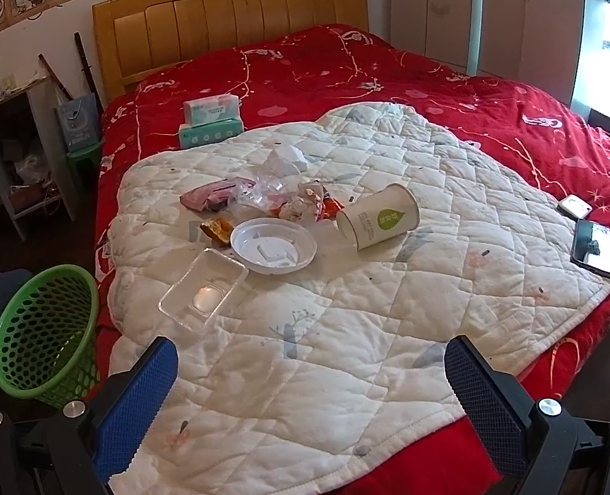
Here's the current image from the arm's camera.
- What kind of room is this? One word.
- Bedroom
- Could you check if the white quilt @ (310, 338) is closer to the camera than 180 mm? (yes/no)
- no
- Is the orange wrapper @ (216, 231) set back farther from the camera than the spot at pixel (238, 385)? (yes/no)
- yes
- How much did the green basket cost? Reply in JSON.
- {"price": null, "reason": "can't tell from the photo"}
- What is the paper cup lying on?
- The paper cup is lying on the white quilt.
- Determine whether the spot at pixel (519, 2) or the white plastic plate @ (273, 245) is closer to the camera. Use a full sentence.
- Of the spot at pixel (519, 2) and the white plastic plate @ (273, 245), the shallower in depth is the white plastic plate @ (273, 245).
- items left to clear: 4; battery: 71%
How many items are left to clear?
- 4 items left
